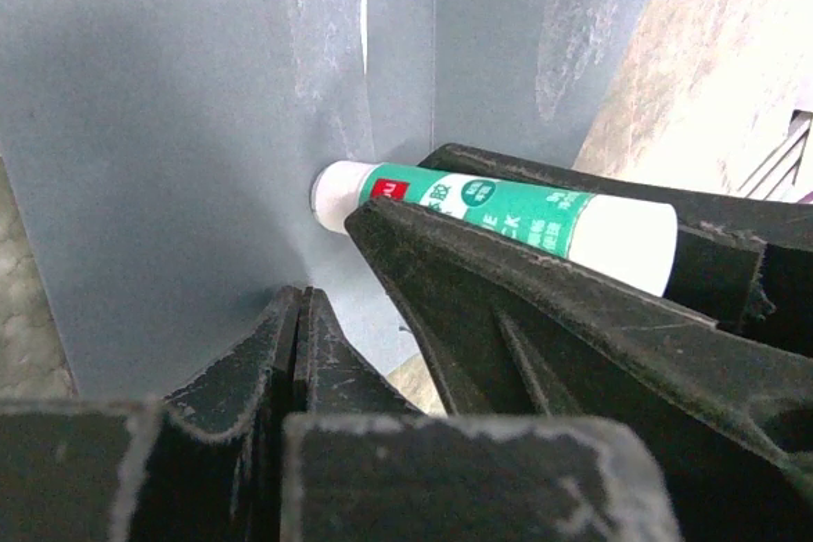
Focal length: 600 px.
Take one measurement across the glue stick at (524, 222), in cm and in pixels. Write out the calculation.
True size ≈ 7.7 cm
Edges: (315, 181), (674, 252)
Size in pixels = sqrt((674 - 315)^2 + (252 - 181)^2) = 366 px
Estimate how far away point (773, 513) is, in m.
0.080
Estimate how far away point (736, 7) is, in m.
0.314
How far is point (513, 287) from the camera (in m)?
0.101
